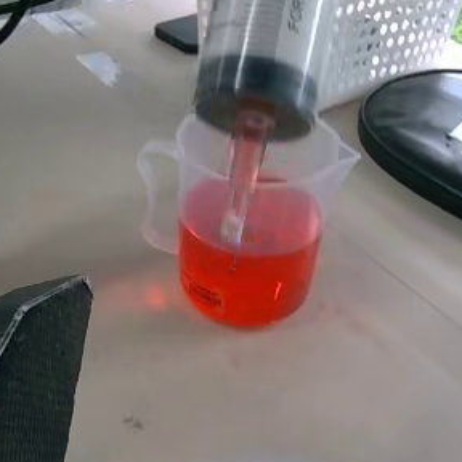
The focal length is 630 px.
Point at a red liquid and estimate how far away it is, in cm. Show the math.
Pixel: (252, 283)
Edges: (181, 246), (314, 263)
Size in pixels = √((314 - 181)² + (263 - 246)²) = 134 px
Actual size ≈ 7.6 cm
Distance = focal length × actual size / size in pixels = 630 × 7.6 / 134 = 35.7 cm
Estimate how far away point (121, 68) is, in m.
0.610
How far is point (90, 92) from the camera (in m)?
0.568
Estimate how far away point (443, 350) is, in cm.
35.8
